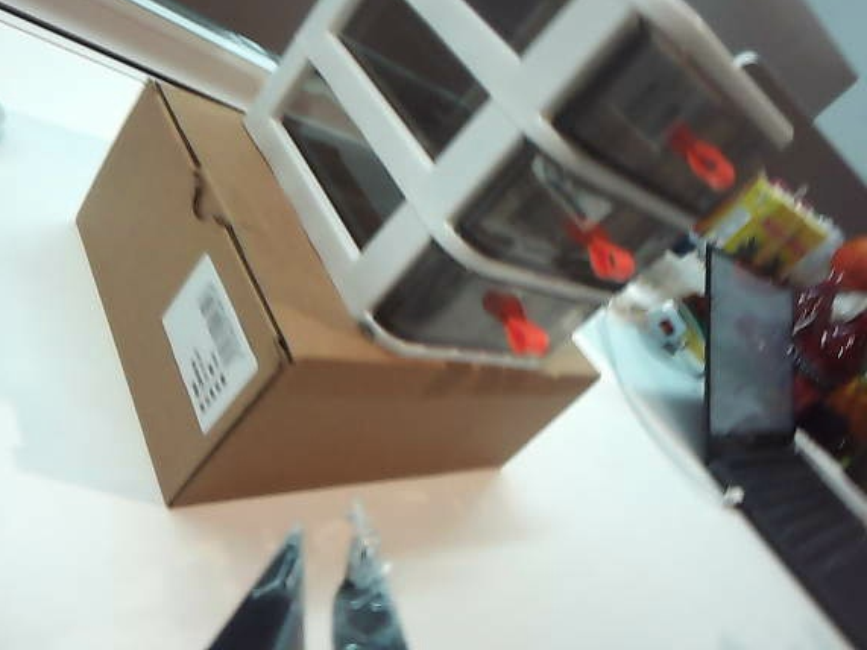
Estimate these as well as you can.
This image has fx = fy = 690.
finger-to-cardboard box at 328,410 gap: 18.0 centimeters
